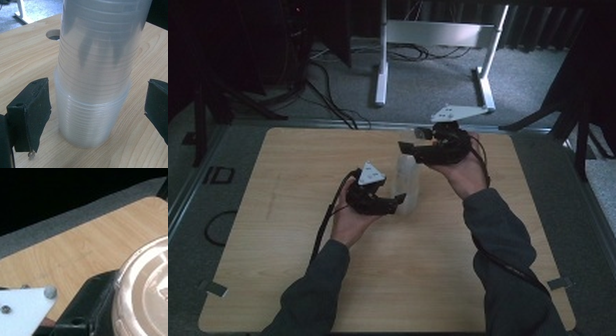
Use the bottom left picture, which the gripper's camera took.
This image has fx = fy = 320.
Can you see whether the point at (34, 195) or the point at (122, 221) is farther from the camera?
the point at (34, 195)

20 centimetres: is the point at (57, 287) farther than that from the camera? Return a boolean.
true

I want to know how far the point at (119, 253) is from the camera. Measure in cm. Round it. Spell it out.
fifty-two centimetres

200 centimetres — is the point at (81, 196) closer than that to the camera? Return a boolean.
true

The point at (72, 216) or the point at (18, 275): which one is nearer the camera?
the point at (18, 275)

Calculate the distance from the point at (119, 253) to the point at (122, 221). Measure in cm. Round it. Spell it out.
nine centimetres

